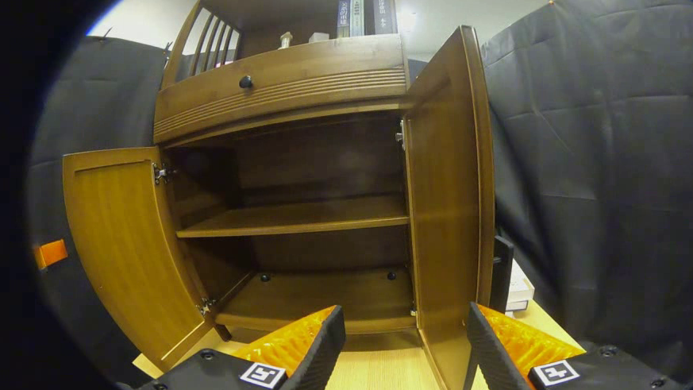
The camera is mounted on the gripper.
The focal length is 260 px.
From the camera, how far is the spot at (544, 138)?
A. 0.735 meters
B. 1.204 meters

A

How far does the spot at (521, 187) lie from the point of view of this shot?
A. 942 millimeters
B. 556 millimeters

A

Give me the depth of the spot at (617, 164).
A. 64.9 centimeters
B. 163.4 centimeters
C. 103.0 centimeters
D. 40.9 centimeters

D

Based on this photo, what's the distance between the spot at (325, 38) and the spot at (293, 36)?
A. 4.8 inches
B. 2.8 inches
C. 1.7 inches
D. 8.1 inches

A

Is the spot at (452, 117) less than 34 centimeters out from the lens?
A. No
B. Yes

B

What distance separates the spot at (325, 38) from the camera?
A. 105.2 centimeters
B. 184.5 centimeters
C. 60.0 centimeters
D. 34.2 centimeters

C

